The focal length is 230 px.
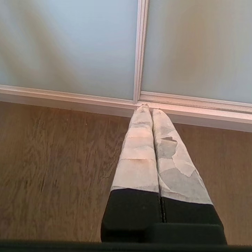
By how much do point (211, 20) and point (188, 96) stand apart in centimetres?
26.7

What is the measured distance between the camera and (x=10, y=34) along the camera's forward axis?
54.9 centimetres

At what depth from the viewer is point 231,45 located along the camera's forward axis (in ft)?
1.635

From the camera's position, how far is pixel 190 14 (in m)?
0.455

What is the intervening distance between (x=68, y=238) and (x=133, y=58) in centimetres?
52.7

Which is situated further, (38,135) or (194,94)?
(38,135)

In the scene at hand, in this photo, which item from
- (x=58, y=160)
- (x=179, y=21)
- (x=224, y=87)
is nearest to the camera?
(x=179, y=21)

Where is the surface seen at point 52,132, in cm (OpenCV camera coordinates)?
(-25.2, 2.4, 77.5)

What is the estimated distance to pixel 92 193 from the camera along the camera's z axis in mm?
686

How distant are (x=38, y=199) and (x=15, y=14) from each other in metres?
0.503

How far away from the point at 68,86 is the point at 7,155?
0.995 ft

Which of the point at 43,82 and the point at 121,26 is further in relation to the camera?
the point at 43,82

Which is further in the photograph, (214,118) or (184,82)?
(214,118)

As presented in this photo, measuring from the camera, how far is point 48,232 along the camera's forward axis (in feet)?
2.097

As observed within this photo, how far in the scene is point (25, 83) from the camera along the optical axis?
0.738 metres

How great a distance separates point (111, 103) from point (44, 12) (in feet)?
1.140

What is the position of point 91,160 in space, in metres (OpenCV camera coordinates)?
(-0.111, 0.113, 0.733)

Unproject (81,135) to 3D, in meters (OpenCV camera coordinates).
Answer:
(-0.153, 0.033, 0.770)

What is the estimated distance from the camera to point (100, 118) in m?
0.800

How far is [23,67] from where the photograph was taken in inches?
26.23

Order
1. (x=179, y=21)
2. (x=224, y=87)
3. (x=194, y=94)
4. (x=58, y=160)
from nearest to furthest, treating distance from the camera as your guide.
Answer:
(x=179, y=21), (x=224, y=87), (x=194, y=94), (x=58, y=160)

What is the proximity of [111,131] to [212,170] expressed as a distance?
358mm

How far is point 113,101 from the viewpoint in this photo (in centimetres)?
75.4
